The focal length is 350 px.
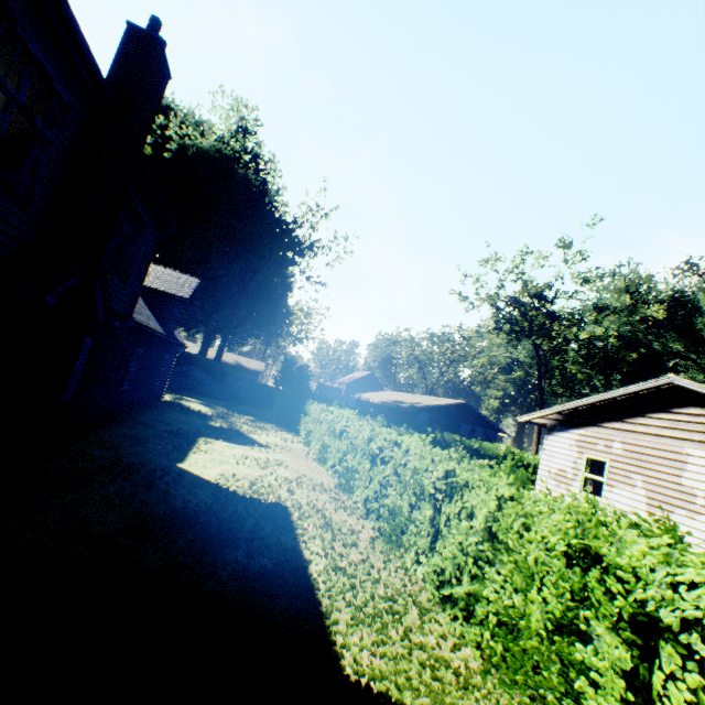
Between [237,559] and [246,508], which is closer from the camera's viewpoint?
[237,559]

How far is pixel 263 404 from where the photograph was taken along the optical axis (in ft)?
116

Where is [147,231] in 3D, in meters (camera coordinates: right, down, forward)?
(-6.32, -3.71, 10.84)

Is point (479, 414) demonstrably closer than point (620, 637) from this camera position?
No

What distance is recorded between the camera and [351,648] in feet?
14.0

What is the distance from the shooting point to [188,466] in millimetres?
9562

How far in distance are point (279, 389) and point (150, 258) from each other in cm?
2398

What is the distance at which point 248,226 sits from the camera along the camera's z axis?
4494 centimetres

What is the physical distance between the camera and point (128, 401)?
1420 cm

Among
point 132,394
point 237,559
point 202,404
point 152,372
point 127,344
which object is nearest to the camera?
point 237,559

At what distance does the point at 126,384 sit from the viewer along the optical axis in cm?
1389

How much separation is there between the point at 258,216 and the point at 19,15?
42330 millimetres

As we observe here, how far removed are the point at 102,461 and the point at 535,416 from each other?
16661 mm

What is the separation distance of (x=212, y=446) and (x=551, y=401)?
253 feet

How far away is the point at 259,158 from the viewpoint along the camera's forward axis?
126 ft

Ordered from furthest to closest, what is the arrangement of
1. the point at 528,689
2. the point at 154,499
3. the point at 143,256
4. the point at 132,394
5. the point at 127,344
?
the point at 132,394 → the point at 127,344 → the point at 143,256 → the point at 154,499 → the point at 528,689

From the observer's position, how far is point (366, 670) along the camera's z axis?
3.95 metres

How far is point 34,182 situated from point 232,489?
709cm

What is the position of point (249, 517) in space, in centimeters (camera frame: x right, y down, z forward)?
(-214, 343, 734)

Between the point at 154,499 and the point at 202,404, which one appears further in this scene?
the point at 202,404

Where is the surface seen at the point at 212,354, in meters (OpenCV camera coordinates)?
(-27.92, 0.33, 70.06)

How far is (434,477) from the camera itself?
7.29 meters

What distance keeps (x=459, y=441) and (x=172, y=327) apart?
22745 mm
